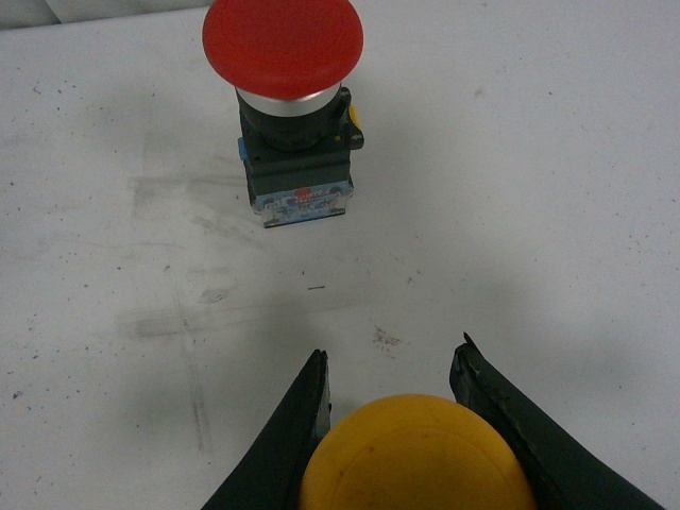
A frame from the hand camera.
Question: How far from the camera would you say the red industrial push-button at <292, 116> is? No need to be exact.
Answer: Around 11 cm.

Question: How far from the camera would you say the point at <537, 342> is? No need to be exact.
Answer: Around 15 cm.

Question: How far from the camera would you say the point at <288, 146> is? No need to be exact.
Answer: Around 12 cm.

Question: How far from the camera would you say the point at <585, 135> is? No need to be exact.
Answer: Around 19 cm.

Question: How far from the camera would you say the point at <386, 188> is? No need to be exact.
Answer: Around 17 cm.

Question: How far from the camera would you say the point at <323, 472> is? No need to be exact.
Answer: Around 6 cm.

